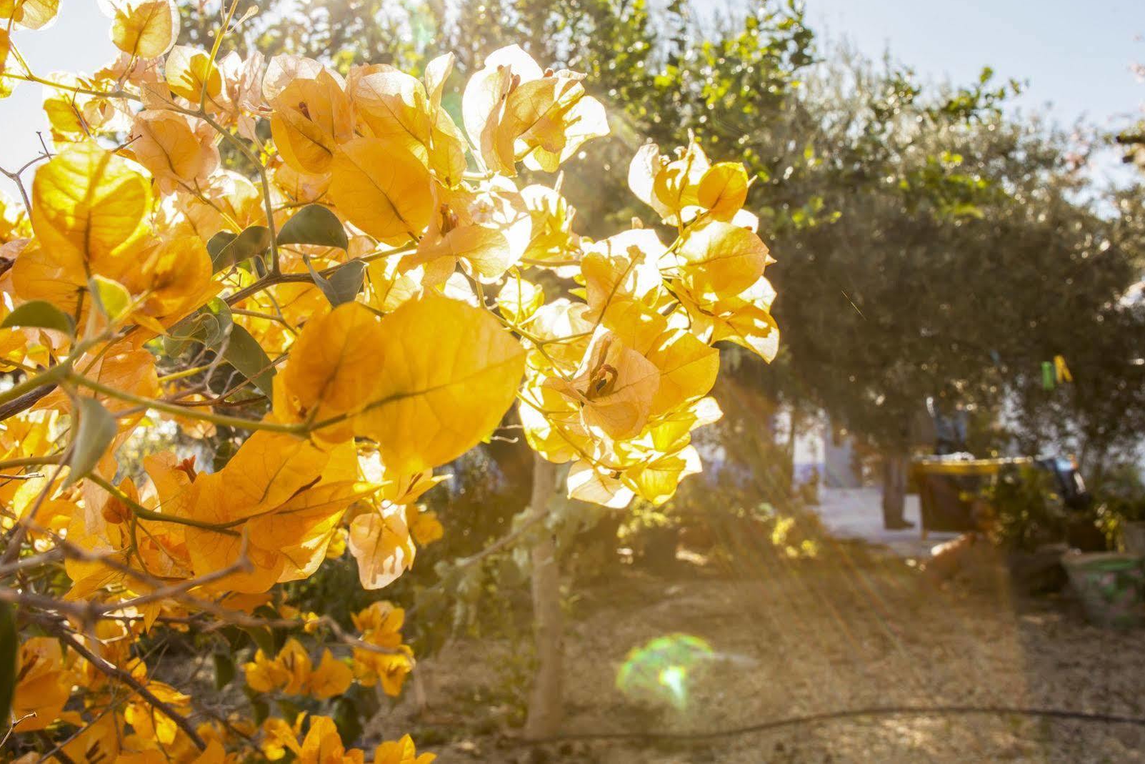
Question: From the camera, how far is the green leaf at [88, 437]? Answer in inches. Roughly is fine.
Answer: 19

